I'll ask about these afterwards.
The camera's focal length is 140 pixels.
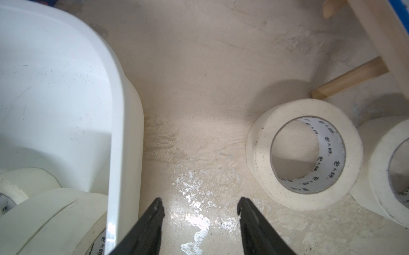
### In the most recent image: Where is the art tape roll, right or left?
Right

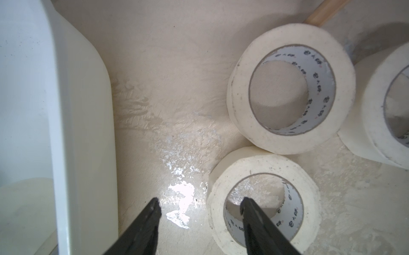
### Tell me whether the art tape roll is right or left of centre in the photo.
Right

